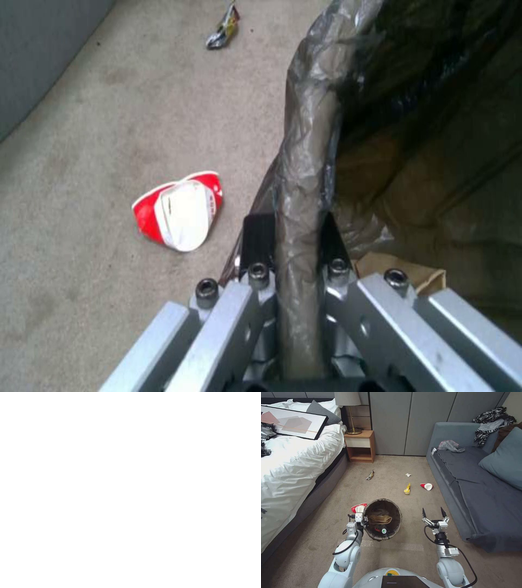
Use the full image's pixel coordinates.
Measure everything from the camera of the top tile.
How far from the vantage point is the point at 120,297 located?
41.4cm

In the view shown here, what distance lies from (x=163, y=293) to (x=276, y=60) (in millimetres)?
598

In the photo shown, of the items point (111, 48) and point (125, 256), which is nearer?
point (125, 256)

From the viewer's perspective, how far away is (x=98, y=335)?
15.07 inches

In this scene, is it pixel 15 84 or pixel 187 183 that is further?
pixel 15 84

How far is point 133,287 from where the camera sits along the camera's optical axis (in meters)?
0.425

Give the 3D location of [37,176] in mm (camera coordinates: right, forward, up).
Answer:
(-438, 524, 32)

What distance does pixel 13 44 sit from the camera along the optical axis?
1.901ft

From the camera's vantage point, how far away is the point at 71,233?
46.1 cm

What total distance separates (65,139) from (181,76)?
30.1 cm

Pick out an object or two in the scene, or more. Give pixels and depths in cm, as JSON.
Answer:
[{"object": "nearby cup", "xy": [180, 209], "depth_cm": 46.0}]

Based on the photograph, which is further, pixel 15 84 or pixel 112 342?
pixel 15 84

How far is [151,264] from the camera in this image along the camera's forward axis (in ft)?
1.471

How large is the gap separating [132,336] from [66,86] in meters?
0.563

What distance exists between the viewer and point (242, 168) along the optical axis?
1.858ft

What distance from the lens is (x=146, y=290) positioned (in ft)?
1.397

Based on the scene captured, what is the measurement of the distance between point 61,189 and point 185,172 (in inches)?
9.03

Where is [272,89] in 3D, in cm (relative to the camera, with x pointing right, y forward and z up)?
(2.8, 72.5, 21.7)
